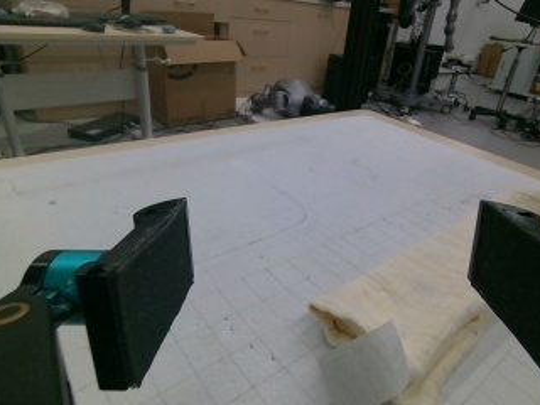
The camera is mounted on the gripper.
What distance is pixel column 64, row 122 from the camera at? Round it. Answer: approximately 8 ft
Looking at this photo, what's the depth of pixel column 385, row 54? Round it. Answer: approximately 12 ft
distance camera pixel column 534, row 32
Round it. Answer: approximately 11 ft
Tell me: pixel column 404, row 137 or pixel column 51, row 134, which is nearer the camera? Answer: pixel column 404, row 137
how far between pixel column 51, row 134 and pixel column 404, row 137
Round it. Answer: approximately 7 ft
depth from camera for pixel column 279, row 61
Round it. Answer: approximately 10 ft
Tell me if pixel column 167, row 188 is nearer to the camera than 0.9 ft. Answer: no
